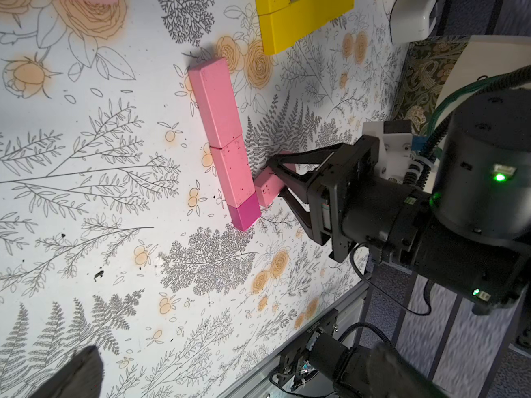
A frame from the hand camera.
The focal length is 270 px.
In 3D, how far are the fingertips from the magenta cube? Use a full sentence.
The magenta cube sits 184 millimetres from the gripper's fingertips.
